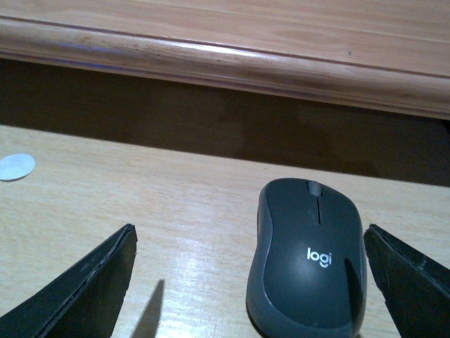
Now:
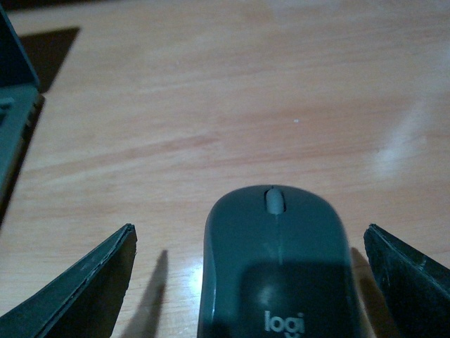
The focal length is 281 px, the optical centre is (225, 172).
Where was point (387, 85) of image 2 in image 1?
out of view
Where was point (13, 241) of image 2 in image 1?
out of view
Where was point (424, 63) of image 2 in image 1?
out of view
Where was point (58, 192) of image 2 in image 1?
out of view
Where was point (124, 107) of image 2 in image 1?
out of view
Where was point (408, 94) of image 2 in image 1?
out of view
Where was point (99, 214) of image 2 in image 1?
out of view
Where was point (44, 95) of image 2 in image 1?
out of view
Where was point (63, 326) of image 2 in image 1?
on the gripper
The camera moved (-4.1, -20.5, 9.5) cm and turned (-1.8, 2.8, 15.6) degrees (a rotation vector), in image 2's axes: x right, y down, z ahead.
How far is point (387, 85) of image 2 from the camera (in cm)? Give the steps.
Same point in image 1: out of view, so can't triangulate
Estimated depth ≈ 20.8 cm
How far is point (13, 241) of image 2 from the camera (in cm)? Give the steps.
Same point in image 1: out of view, so can't triangulate
Estimated depth ≈ 14.4 cm
